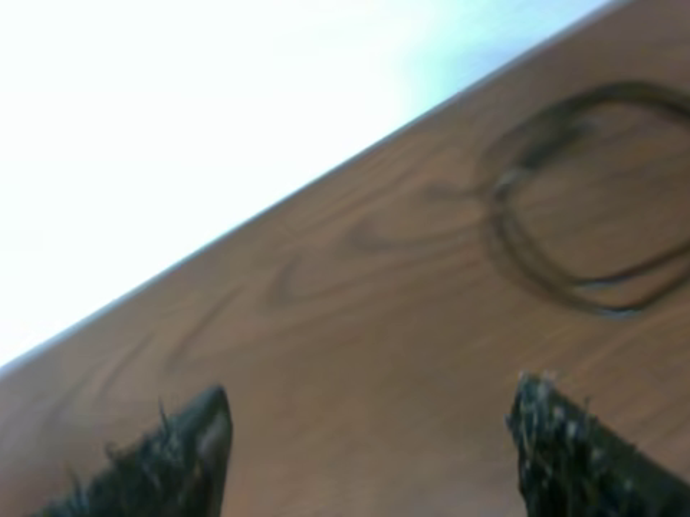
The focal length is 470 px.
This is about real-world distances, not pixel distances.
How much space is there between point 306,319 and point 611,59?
1.051 feet

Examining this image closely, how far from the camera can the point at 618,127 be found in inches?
12.92

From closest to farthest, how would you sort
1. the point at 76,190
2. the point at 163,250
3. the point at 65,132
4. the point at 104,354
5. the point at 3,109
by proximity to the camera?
the point at 3,109 → the point at 65,132 → the point at 76,190 → the point at 163,250 → the point at 104,354

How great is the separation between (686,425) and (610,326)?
0.068 metres

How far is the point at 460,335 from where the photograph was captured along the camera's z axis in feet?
1.121

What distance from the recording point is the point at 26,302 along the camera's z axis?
0.517 m

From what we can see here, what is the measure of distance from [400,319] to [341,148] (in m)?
0.167

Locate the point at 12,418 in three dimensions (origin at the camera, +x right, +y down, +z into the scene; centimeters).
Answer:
(-40.9, 19.8, 58.5)

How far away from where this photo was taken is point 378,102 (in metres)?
0.388

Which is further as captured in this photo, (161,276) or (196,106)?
(161,276)

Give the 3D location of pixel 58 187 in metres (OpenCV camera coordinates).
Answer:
(-0.233, -0.058, 0.385)

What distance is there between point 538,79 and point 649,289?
0.187 m

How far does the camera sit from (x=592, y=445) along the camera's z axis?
0.066m

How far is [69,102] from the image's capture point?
320mm

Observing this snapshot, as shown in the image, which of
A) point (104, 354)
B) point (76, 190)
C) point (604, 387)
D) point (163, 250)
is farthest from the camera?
point (104, 354)

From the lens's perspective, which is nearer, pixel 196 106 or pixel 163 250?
pixel 196 106

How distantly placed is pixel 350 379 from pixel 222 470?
0.969 feet

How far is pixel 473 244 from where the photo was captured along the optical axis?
0.357 metres

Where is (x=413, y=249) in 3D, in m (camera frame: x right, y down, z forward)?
(0.056, -0.008, 0.381)

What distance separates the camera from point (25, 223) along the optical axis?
410mm

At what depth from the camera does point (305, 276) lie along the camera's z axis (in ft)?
1.404

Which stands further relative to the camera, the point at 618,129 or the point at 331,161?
the point at 331,161
